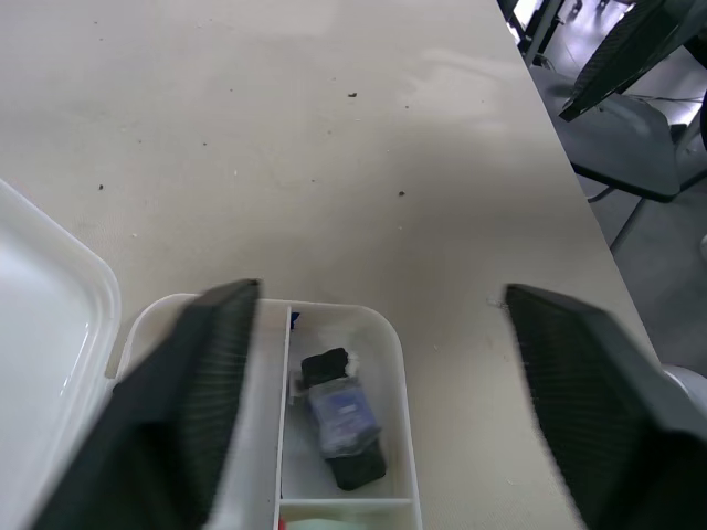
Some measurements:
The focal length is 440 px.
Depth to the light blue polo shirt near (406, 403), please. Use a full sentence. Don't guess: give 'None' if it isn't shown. None
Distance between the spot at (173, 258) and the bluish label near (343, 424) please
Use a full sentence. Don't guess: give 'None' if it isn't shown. A string stretched from the spot at (173, 258) to the bluish label near (343, 424) would measure 86 millimetres.
